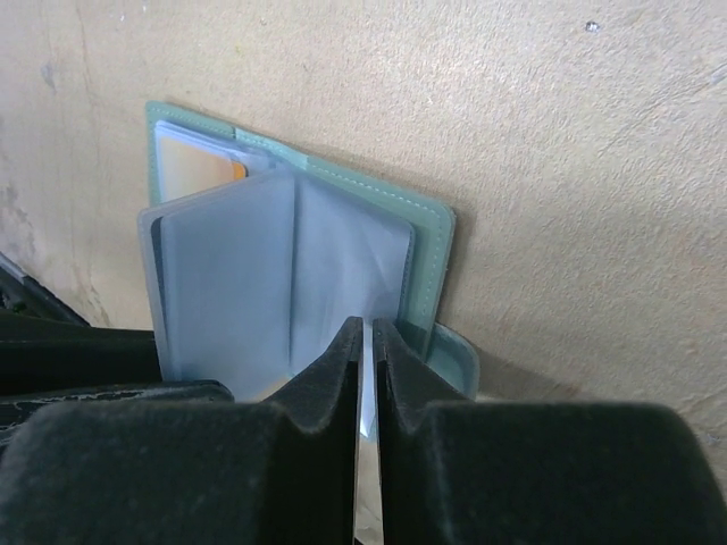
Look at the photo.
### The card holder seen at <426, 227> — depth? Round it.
Roughly 14 cm.

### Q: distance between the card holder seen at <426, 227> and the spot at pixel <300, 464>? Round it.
approx 10 cm

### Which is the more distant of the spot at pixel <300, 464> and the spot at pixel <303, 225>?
the spot at pixel <303, 225>

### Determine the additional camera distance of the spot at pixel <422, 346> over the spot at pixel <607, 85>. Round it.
By about 5 cm.

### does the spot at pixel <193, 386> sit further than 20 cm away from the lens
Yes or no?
No.

